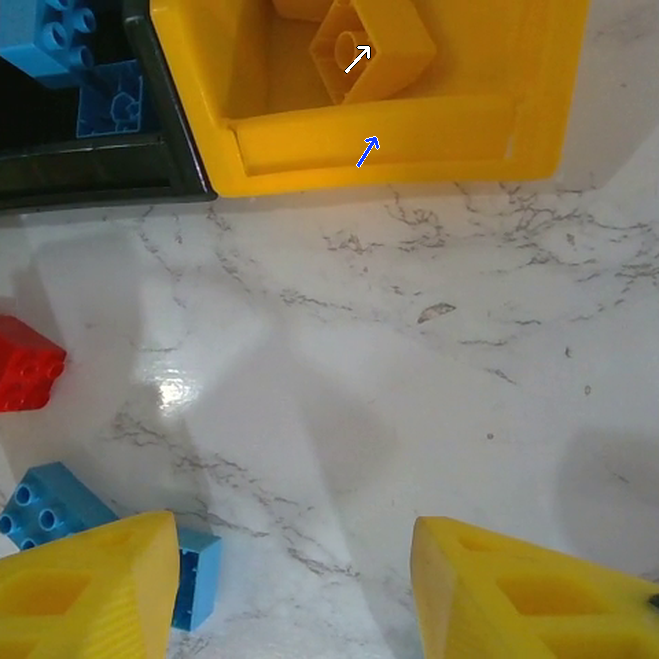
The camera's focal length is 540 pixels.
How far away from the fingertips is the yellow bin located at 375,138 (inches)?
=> The yellow bin located at 375,138 is 5.3 inches away.
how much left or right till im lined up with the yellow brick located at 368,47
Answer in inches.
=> Best guess: 1.0 inches to the right.
